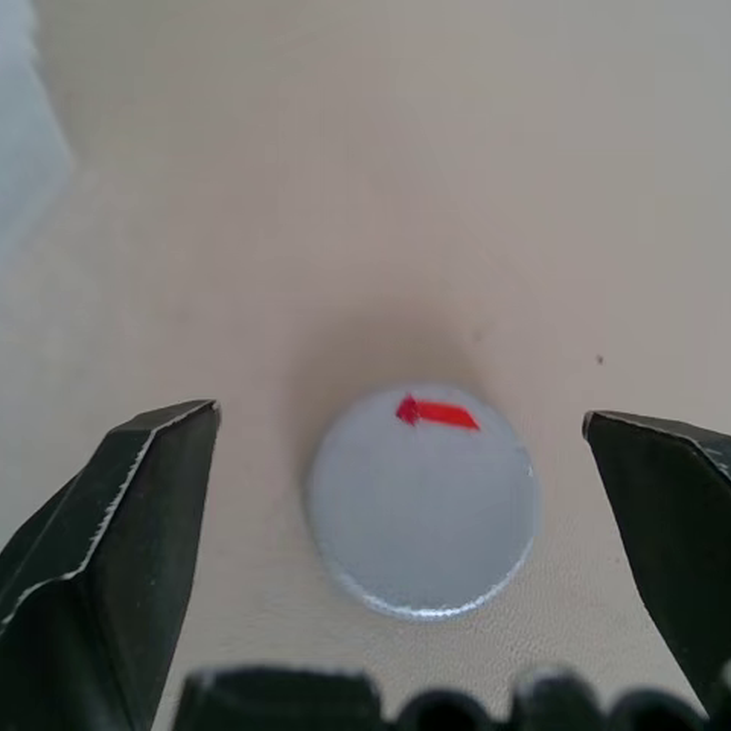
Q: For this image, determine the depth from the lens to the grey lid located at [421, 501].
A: I'd estimate 13.7 cm.
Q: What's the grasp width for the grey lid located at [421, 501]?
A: Probably around 5.3 cm.
